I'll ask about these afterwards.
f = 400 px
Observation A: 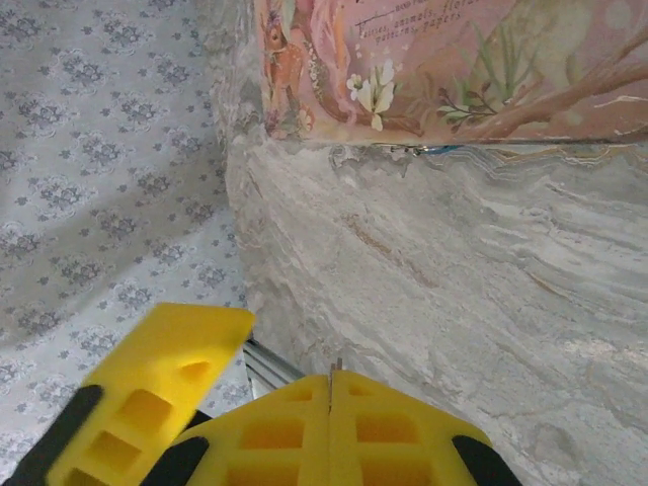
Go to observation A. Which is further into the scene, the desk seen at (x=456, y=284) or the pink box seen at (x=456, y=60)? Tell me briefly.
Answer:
The desk, I'd say.
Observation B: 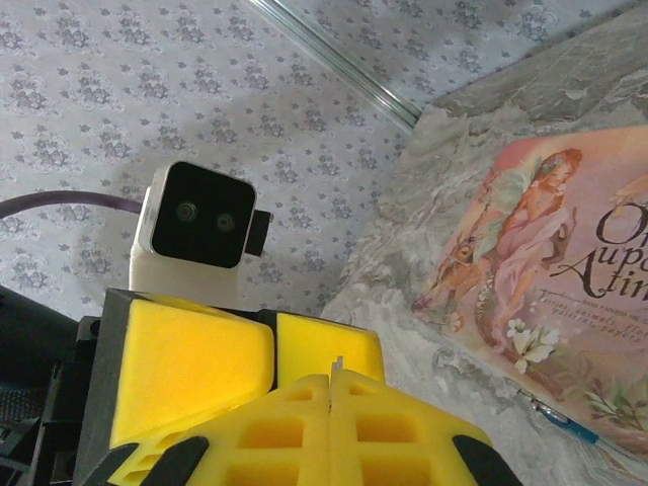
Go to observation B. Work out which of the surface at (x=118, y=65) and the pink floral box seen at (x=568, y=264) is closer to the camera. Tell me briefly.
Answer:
Should be the pink floral box seen at (x=568, y=264).
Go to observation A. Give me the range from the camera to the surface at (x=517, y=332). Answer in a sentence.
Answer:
I'd say 256 millimetres.
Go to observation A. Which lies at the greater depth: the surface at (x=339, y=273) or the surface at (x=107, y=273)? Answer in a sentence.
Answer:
That would be the surface at (x=107, y=273).
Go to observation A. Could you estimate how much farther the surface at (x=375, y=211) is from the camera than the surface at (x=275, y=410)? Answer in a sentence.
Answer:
It's 273 millimetres deeper.
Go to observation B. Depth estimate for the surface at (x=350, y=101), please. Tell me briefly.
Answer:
Around 780 millimetres.
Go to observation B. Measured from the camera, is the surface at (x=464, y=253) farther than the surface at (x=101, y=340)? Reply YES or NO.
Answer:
YES
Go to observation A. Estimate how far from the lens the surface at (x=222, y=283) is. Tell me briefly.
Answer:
720 millimetres.
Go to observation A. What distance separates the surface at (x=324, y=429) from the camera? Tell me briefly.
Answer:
About 66 millimetres from the camera.
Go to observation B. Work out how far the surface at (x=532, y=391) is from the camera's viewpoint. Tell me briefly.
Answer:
Around 220 millimetres.
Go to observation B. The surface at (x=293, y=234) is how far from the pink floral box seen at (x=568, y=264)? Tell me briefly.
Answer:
Close to 544 millimetres.
